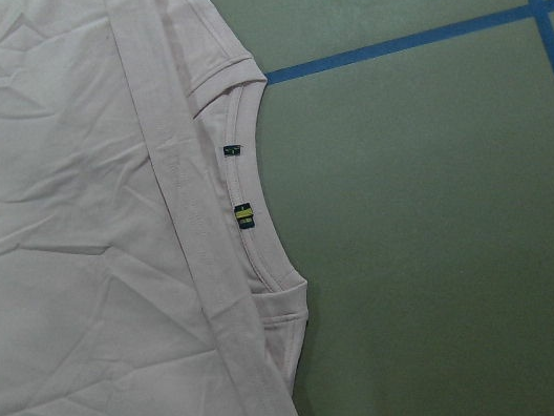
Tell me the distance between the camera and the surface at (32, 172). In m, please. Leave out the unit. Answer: 0.370
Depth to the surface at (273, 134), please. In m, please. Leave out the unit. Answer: 0.360
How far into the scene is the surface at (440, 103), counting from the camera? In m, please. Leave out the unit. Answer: 0.352
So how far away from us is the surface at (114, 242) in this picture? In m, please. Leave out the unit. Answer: 0.353
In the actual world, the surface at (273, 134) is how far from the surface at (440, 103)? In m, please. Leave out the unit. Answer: 0.121
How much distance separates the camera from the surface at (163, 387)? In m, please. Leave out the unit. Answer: 0.328
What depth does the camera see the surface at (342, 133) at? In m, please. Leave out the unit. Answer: 0.355
